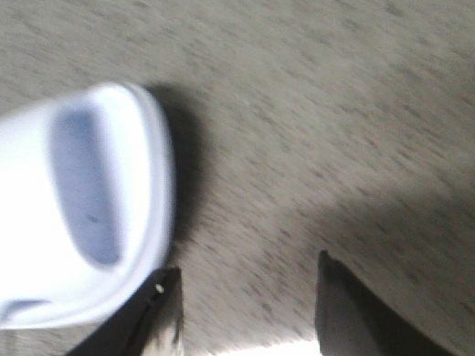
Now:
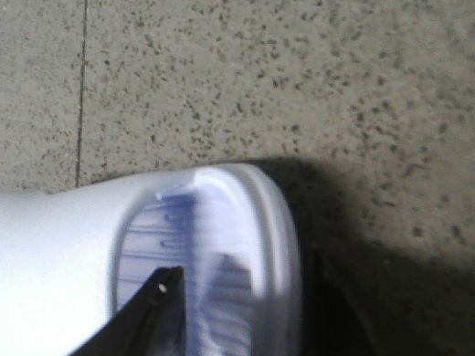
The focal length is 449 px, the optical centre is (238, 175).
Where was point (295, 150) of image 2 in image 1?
[152, 78]
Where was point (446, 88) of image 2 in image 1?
[228, 27]
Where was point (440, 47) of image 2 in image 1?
[222, 6]
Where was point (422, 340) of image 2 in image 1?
on the gripper
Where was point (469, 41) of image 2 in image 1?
[236, 1]
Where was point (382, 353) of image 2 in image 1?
on the gripper
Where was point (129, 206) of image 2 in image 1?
[49, 111]
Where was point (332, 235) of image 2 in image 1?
[182, 120]
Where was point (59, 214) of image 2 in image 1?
out of view
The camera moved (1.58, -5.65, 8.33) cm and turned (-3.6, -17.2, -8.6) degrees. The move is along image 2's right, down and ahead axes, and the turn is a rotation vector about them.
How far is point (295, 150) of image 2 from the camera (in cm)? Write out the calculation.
Match in image 1: (152, 78)
Lens distortion: small
Corrected for the turn = (152, 78) rotated by (3.6, 17.2, 8.6) degrees = (305, 47)
Shift in y = 47 - 150 = -103 px
Pixels from centre = 47 - 175 = -128 px
Depth = (focal length × move down - pixels from centre × move ahead) / shift = (449 × (-5.65) - (-128) × 8.33) / (-103) = (-2536.85 - (-1066.24)) / (-103) = -1470.61 / (-103) = 14.3 cm
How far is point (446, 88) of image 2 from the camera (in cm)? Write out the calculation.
Match in image 1: (228, 27)
Lens distortion: small
Corrected for the turn = (228, 27) rotated by (3.6, 17.2, 8.6) degrees = (394, -2)
Shift in y = -2 - 88 = -90 px
Pixels from centre = -2 - 175 = -177 px
Depth = (focal length × move down - pixels from centre × move ahead) / shift = (449 × (-5.65) - (-177) × 8.33) / (-90) = (-2536.85 - (-1474.41)) / (-90) = -1062.44 / (-90) = 11.8 cm
